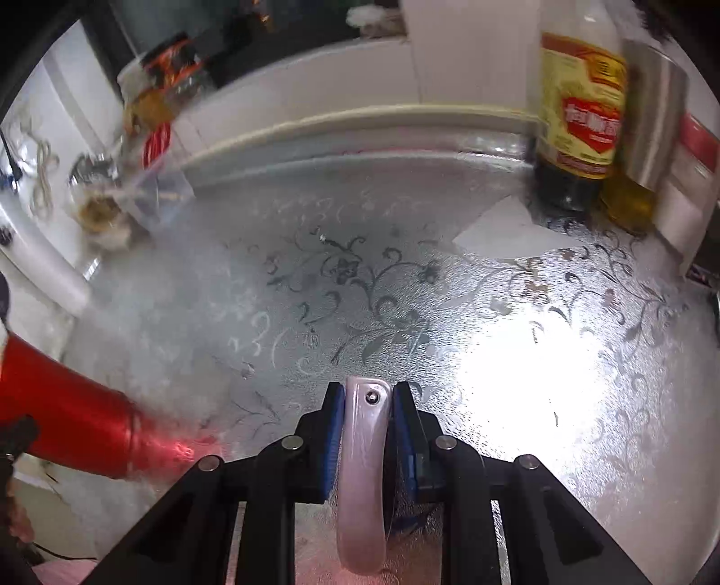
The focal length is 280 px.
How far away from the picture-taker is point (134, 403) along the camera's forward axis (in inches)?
6.75

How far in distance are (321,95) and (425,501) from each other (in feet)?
1.043

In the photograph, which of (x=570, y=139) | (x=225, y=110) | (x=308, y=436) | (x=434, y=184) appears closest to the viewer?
(x=308, y=436)

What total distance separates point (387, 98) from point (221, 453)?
12.46 inches

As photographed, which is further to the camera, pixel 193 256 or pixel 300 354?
pixel 193 256

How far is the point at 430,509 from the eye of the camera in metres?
0.102

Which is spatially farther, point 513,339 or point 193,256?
point 193,256

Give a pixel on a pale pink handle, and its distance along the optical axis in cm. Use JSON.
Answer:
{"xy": [362, 473], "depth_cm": 9.1}

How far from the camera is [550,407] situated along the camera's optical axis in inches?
4.32

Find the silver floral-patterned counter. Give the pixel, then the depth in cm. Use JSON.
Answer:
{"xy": [360, 279], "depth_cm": 17.5}

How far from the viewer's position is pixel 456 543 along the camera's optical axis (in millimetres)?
40

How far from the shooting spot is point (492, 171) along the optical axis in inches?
7.96

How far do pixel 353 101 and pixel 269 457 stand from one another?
0.291m

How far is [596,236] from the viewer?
14.7 cm

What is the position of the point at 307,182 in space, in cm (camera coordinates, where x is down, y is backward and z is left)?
(-13.7, -25.4, 5.8)

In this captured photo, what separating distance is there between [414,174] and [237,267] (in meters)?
0.173

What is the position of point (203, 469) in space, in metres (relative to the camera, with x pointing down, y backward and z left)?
(0.043, -0.060, 0.046)

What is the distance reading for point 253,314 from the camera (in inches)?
7.20

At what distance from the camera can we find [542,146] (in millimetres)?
144
